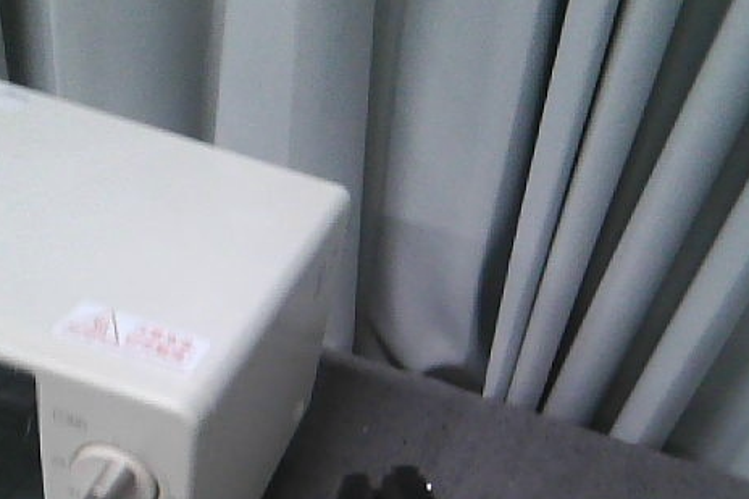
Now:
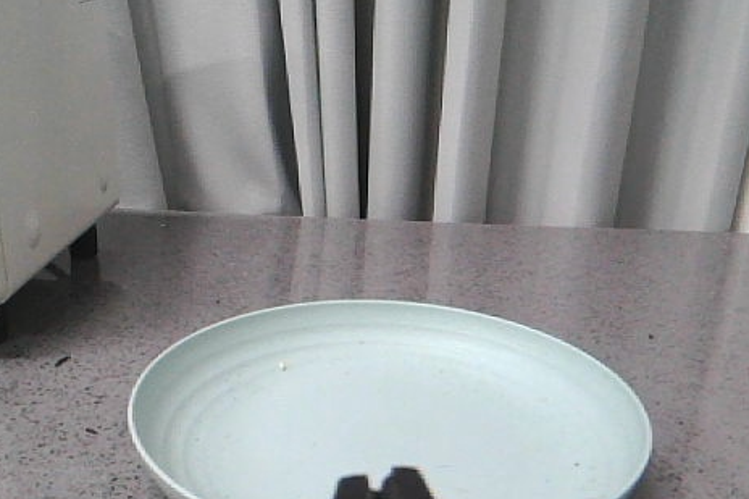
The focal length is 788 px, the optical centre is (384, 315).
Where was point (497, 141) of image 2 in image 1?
[715, 371]
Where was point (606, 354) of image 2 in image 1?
out of view
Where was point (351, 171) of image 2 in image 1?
[545, 365]
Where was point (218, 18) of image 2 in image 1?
[454, 191]
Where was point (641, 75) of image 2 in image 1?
out of view
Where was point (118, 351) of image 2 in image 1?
out of view
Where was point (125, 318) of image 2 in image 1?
out of view
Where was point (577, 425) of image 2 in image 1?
out of view
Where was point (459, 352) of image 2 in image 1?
out of view
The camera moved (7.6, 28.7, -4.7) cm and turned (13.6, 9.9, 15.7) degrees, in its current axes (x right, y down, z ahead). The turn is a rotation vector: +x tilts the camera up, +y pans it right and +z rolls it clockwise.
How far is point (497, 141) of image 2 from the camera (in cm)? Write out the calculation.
Match in image 1: (715, 371)
Lens distortion: small
Corrected for the turn = (715, 371) rotated by (-13.6, -9.9, -15.7) degrees = (601, 482)
Disparity in y = 482 - 141 = 341 px
Pixels from centre = 482 - 315 = 167 px
Depth = (focal length · move down - pixels from centre · move ahead) / disparity = (788 · 28.7 - 167 · (-4.7)) / 341 = (22615.6 - (-784.9)) / 341 = 23400.5 / 341 = 68.6 cm
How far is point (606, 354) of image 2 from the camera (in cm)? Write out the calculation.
Match in image 1: out of view, so can't triangulate
Depth by eye ≈ 43.1 cm
